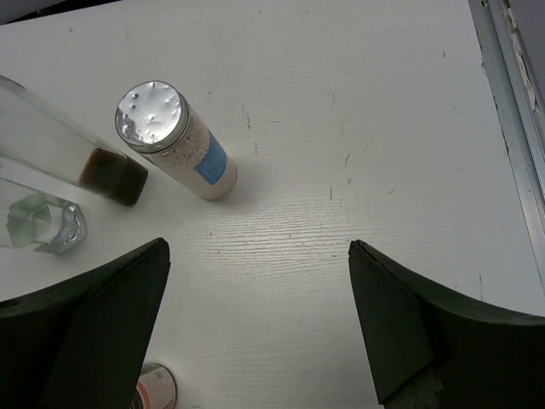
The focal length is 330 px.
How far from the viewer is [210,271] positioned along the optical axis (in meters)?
0.370

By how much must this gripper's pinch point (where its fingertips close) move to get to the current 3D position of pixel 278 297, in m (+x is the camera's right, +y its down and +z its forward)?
(0.012, 0.076, 0.201)

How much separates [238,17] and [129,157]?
239 mm

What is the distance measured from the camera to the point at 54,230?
390 millimetres

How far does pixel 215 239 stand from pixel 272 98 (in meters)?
0.185

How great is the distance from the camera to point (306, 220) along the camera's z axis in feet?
1.199

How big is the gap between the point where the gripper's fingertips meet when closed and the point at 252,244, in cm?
22.1

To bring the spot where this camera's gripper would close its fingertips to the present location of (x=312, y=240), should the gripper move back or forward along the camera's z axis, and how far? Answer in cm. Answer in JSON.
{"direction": "forward", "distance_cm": 21.0}

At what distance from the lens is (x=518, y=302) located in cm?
31.2

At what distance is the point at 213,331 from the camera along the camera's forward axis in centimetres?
35.4

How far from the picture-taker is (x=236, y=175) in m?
0.389

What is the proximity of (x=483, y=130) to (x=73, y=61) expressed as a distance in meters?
0.544

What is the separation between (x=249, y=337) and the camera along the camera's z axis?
13.63 inches

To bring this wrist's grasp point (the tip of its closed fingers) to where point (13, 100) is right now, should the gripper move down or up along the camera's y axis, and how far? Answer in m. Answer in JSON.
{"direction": "up", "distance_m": 0.097}

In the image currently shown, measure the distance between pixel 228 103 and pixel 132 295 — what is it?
0.347m

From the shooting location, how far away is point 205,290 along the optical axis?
36.6cm

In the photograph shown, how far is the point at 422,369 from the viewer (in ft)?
0.255

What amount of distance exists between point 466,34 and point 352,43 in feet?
0.425

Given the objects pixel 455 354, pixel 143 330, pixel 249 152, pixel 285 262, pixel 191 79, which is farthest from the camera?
pixel 191 79

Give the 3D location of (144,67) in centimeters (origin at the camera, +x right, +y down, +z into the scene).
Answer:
(-17.6, -19.4, 45.2)

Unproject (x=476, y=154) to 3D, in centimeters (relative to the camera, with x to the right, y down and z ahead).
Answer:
(21.7, -5.8, 35.2)

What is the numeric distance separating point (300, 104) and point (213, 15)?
7.40 inches

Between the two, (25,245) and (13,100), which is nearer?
(13,100)

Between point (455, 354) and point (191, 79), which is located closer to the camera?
point (455, 354)

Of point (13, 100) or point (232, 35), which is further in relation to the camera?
point (232, 35)

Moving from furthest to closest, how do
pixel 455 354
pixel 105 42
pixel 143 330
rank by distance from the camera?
1. pixel 105 42
2. pixel 143 330
3. pixel 455 354

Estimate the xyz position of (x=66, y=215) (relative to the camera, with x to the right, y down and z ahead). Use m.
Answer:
(-0.254, 0.007, 0.408)
